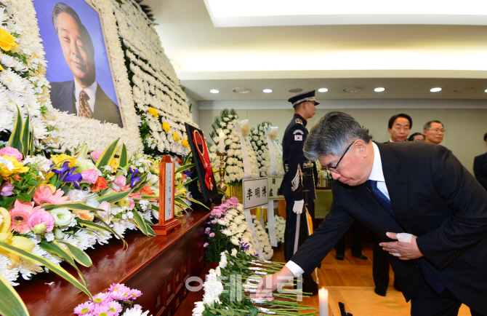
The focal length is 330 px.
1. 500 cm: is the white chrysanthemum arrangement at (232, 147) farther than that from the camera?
No.
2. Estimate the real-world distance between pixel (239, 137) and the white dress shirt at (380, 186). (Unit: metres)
1.811
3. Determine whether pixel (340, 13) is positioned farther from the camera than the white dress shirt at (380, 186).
Yes.
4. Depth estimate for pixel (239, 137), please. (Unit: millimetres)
3091
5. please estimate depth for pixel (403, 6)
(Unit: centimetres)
299.2
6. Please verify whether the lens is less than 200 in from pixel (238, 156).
Yes.
